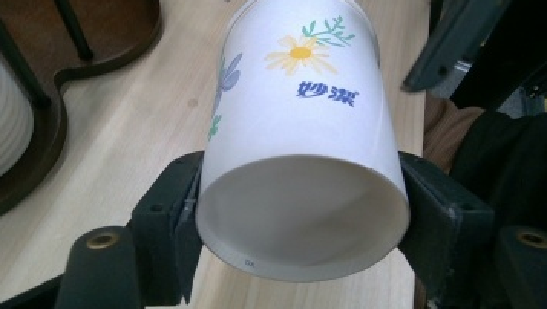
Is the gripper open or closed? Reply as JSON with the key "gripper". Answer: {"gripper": "open"}
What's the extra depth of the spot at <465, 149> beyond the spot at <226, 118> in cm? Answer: 22.3 centimeters
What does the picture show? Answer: A white paper cup with a floral print and blue Chinese characters sits between black gripper jaws above a light wooden surface.
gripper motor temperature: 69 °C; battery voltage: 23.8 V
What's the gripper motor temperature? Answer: 69 °C
